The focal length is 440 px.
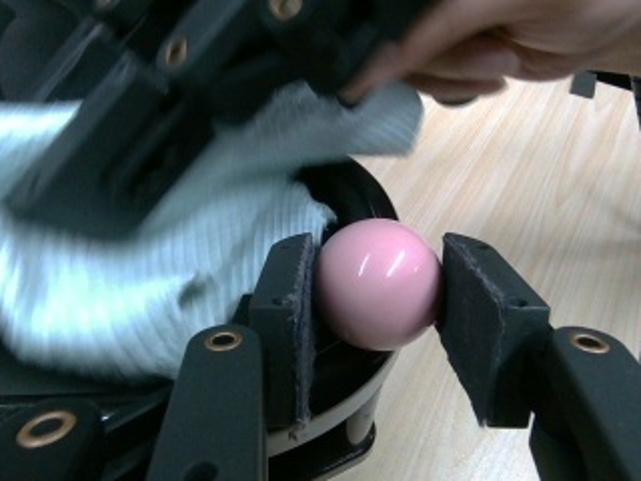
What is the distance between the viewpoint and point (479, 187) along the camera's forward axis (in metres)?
0.318

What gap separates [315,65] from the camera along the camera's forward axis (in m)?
0.084

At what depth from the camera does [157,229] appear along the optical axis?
11.3cm

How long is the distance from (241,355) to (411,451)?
6.66 inches

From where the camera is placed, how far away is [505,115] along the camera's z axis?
0.376 m

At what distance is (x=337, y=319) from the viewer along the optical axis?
0.302ft

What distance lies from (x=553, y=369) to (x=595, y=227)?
0.920 ft

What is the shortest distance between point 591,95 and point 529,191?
0.169 metres

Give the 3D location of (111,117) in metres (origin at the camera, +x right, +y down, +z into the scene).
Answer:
(-0.042, -0.025, 0.089)

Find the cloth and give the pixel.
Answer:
(119, 291)

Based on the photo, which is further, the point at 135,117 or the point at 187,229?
the point at 187,229

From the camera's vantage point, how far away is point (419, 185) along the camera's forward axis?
318 millimetres

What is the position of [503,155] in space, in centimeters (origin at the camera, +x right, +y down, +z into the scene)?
(14.7, -6.8, 34.2)

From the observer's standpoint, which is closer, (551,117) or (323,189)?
(323,189)

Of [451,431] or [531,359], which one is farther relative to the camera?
[451,431]

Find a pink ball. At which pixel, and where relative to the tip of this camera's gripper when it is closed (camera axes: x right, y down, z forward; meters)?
(377, 281), offset (-0.003, 0.001, -0.025)

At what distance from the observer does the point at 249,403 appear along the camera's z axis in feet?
0.181

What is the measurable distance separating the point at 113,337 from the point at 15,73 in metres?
0.134

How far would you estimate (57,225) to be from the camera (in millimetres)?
100
